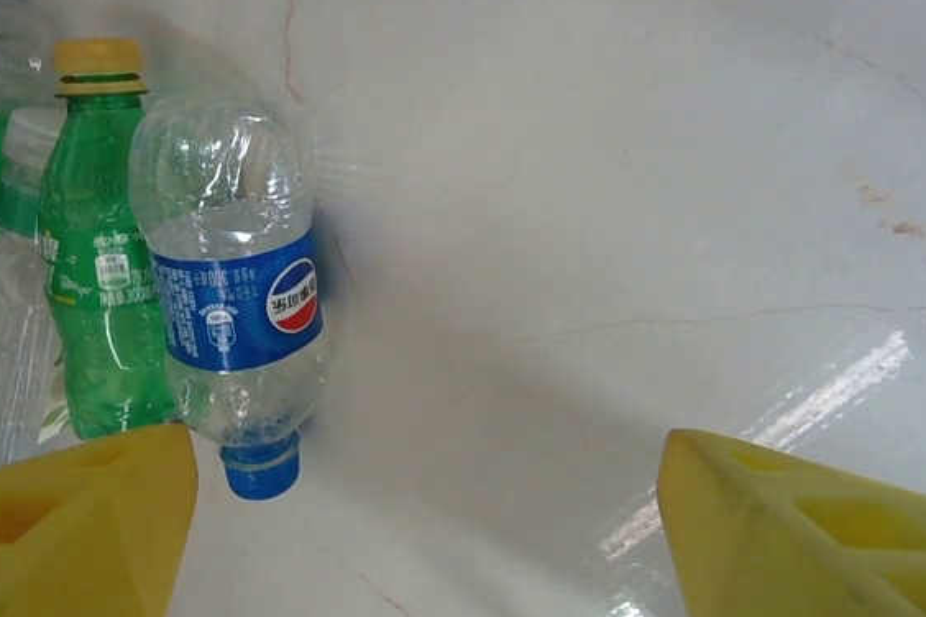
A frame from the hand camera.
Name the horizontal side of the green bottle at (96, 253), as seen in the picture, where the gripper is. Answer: Right
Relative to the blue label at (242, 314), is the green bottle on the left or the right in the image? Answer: Left
